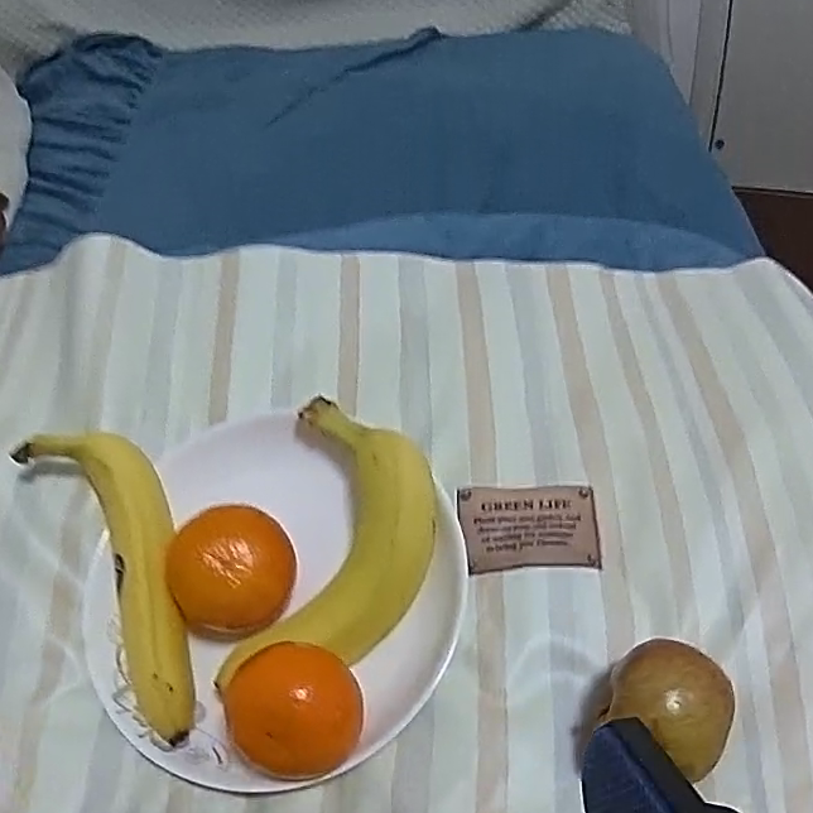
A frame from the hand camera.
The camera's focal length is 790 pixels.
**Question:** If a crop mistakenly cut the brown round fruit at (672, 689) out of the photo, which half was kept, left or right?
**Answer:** left

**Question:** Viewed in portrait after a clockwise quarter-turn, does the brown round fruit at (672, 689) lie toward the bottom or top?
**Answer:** bottom

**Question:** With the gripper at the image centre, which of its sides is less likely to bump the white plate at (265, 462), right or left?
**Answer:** right

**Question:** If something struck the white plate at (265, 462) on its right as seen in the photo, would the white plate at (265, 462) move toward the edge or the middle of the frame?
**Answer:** the edge

